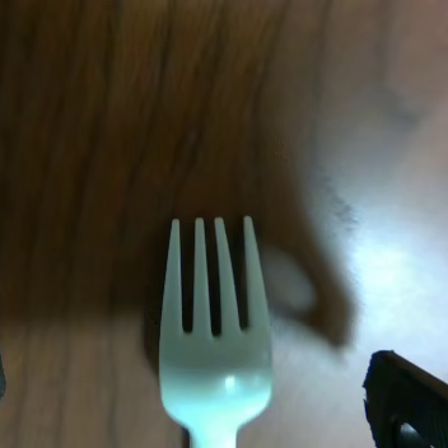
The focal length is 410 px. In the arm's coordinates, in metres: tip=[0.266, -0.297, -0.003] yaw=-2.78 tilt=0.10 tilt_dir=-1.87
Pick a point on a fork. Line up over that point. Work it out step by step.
Fork: pixel (214, 368)
Where the gripper would land: (179, 378)
Error right in the picture ≈ 0.007 m
Error up in the picture ≈ 0.007 m
Picture right, in the arm's axes = (cos(yaw), sin(yaw)) = (cos(-2.78), sin(-2.78)) = (-0.935, -0.354)
Picture up, in the arm's axes = (-sin(yaw), cos(yaw)) = (0.354, -0.935)
Move = error right * picture right + error up * picture up = 0.007 * (-0.935, -0.354) + 0.007 * (0.354, -0.935) = (-0.004, -0.009) m
Goal = tip + move = (0.266, -0.297) + (-0.004, -0.009) = (0.262, -0.306) m
Distance to move = sqrt((-0.004)^2 + (-0.009)^2) = 0.010 m
Lined up before moving (within 0.02 m)? 0.010 < 0.02, so yes
